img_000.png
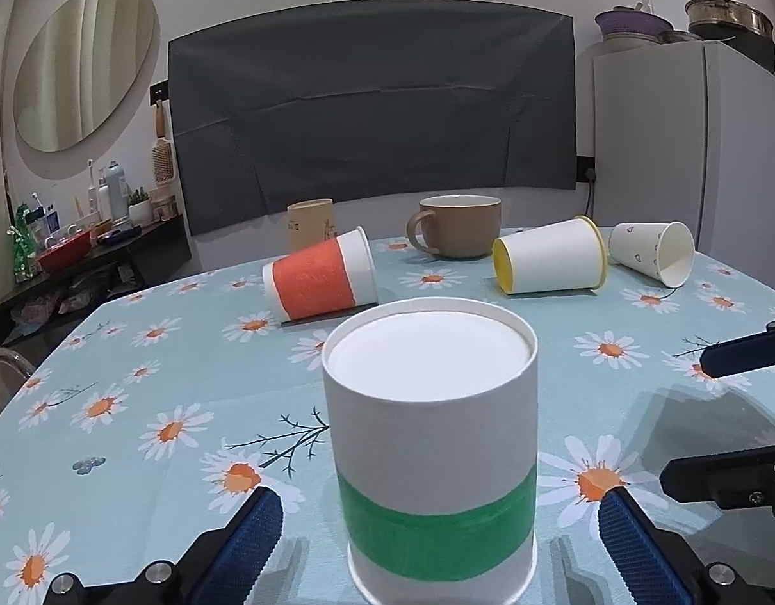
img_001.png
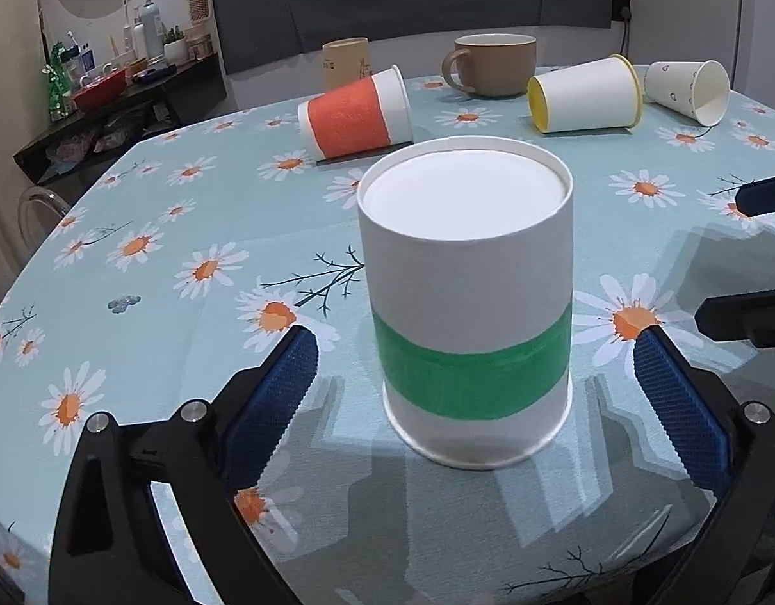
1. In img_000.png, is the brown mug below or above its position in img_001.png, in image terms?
Below
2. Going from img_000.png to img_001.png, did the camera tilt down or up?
Down
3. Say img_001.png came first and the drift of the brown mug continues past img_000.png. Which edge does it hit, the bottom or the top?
The bottom
